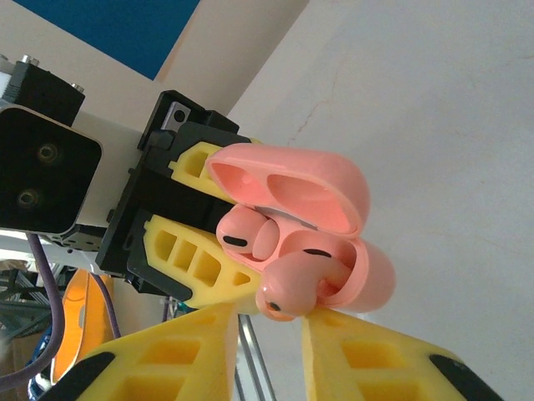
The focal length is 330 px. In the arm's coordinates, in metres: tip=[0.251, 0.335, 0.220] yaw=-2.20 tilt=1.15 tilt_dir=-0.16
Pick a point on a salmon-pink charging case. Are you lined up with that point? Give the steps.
Salmon-pink charging case: at (312, 192)
Where the gripper would land if it went straight down: (484, 351)
Error right in the image ≈ 0.024 m (measured in the arm's xy plane; from this camera angle, the point appears left of the landing spot)
Error up in the image ≈ 0.028 m
Image right, in the arm's axes = (cos(yaw), sin(yaw)) = (cos(-2.20), sin(-2.20)) = (-0.589, -0.808)
Image up, in the arm's axes = (-sin(yaw), cos(yaw)) = (0.808, -0.589)
Move = error right × image right + error up × image up = 0.024 × (-0.589, -0.808) + 0.028 × (0.808, -0.589) = (0.008, -0.036) m
Target = tip + move = (0.251, 0.335) + (0.008, -0.036) = (0.259, 0.299) m
Distance to move = √(0.008² + (-0.036)²) = 0.037 m
Lined up (within 0.02 m)? 0.037 ≥ 0.02, so no
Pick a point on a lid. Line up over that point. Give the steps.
Lid: at (295, 171)
Where the gripper would land if it went straight down: (484, 351)
Error right in the image ≈ 0.028 m (measured in the arm's xy plane; from this camera angle, the point appears left of the landing spot)
Error up in the image ≈ 0.028 m
Image right, in the arm's axes = (cos(yaw), sin(yaw)) = (cos(-2.20), sin(-2.20)) = (-0.589, -0.808)
Image up, in the arm's axes = (-sin(yaw), cos(yaw)) = (0.808, -0.589)
Move = error right × image right + error up × image up = 0.028 × (-0.589, -0.808) + 0.028 × (0.808, -0.589) = (0.006, -0.039) m
Target = tip + move = (0.251, 0.335) + (0.006, -0.039) = (0.257, 0.296) m
Distance to move = √(0.006² + (-0.039)²) = 0.039 m
Already lined up (within 0.02 m)? 0.039 ≥ 0.02, so no
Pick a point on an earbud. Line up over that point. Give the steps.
Earbud: at (289, 281)
Where the gripper would land if it went straight down: (484, 351)
Error right in the image ≈ 0.017 m (measured in the arm's xy plane; from this camera angle, the point appears left of the landing spot)
Error up in the image ≈ 0.006 m
Image right, in the arm's axes = (cos(yaw), sin(yaw)) = (cos(-2.20), sin(-2.20)) = (-0.589, -0.808)
Image up, in the arm's axes = (-sin(yaw), cos(yaw)) = (0.808, -0.589)
Move = error right × image right + error up × image up = 0.017 × (-0.589, -0.808) + 0.006 × (0.808, -0.589) = (-0.005, -0.017) m
Target = tip + move = (0.251, 0.335) + (-0.005, -0.017) = (0.246, 0.318) m
Distance to move = √((-0.005)² + (-0.017)²) = 0.018 m
Already lined up (within 0.02 m)? 0.018 < 0.02, so yes
